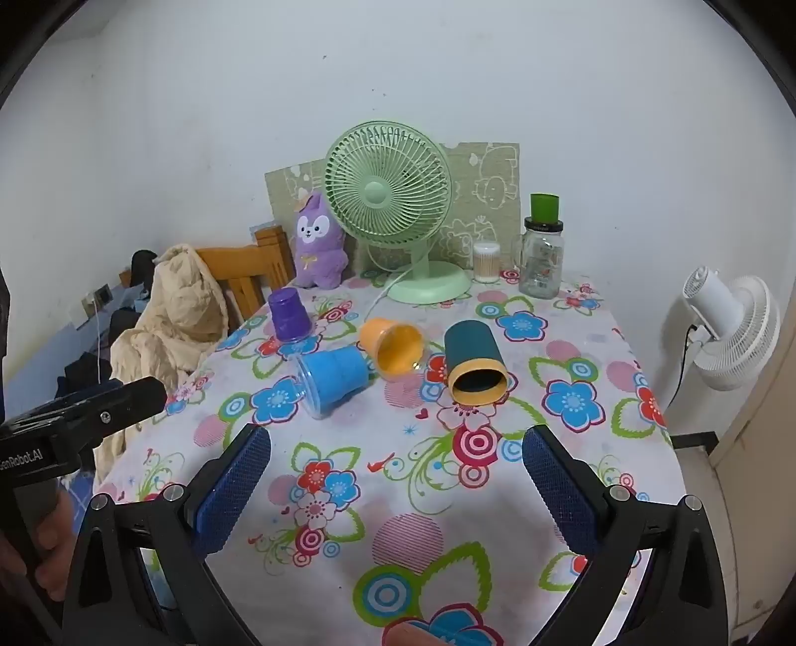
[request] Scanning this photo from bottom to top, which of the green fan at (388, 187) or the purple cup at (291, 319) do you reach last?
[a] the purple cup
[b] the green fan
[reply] [b] the green fan
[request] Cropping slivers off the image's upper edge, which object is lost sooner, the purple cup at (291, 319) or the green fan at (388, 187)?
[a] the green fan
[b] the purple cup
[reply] [a] the green fan
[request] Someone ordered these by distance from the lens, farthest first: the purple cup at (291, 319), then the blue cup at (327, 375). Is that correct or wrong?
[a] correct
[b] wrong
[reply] [a] correct
